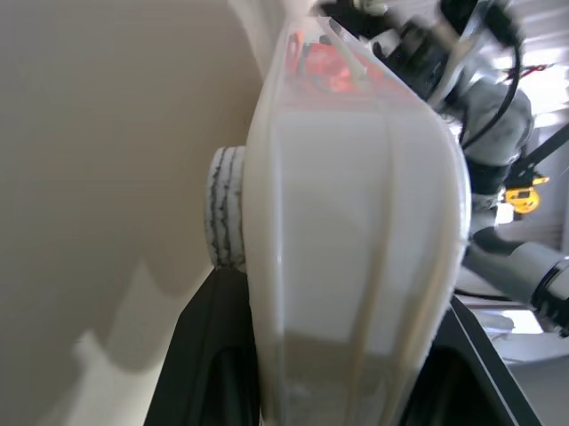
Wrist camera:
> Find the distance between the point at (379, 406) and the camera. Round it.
Approximately 6 centimetres
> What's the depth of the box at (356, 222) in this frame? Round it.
Approximately 6 centimetres
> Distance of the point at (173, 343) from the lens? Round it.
Approximately 6 centimetres
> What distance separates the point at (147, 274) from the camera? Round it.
Approximately 9 centimetres
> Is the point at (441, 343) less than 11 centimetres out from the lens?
Yes
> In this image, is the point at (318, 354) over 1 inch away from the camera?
Yes
